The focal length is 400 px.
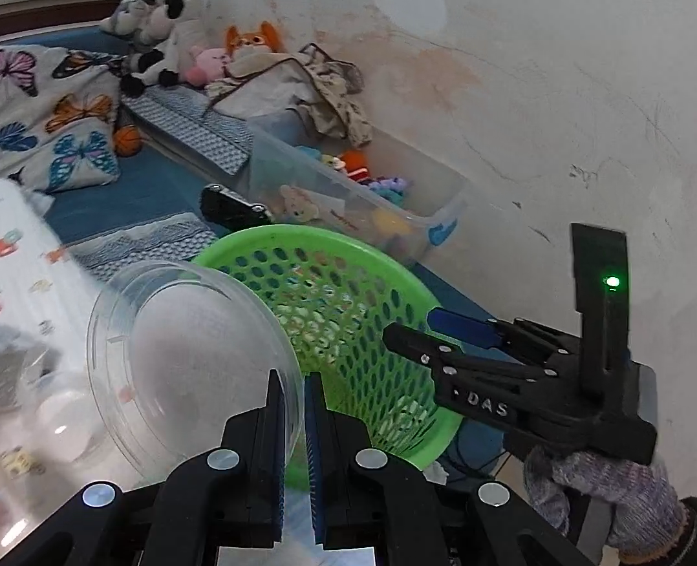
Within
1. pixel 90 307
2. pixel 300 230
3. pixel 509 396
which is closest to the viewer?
pixel 509 396

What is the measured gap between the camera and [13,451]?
0.17m

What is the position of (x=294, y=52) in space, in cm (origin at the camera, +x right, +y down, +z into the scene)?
(-12.7, -62.8, 94.6)

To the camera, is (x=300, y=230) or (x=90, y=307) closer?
(x=90, y=307)

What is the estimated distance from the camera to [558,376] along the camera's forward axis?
179mm

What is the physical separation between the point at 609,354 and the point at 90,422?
0.975 ft

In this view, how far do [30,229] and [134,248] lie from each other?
0.46 meters

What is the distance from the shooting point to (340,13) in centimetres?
83.3

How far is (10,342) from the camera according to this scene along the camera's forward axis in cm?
17.5

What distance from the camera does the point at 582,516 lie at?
0.18m

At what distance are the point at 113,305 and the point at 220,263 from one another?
0.730ft

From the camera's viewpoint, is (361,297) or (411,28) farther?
(411,28)

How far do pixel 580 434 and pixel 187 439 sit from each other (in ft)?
0.57

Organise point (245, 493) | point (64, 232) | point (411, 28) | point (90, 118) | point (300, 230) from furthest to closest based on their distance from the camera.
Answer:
1. point (90, 118)
2. point (411, 28)
3. point (64, 232)
4. point (300, 230)
5. point (245, 493)

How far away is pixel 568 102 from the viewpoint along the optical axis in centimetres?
67.6

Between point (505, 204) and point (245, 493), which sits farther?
point (505, 204)

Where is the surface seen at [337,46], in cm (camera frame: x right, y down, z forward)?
(-1.0, -59.7, 88.4)

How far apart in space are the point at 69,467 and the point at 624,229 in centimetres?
97.6

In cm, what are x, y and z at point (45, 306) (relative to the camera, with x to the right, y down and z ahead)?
(-24.1, 1.9, 25.2)

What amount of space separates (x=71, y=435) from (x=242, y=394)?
0.532 feet

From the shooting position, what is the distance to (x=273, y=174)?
79.4 cm

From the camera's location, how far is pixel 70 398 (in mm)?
211

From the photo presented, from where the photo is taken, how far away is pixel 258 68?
906mm
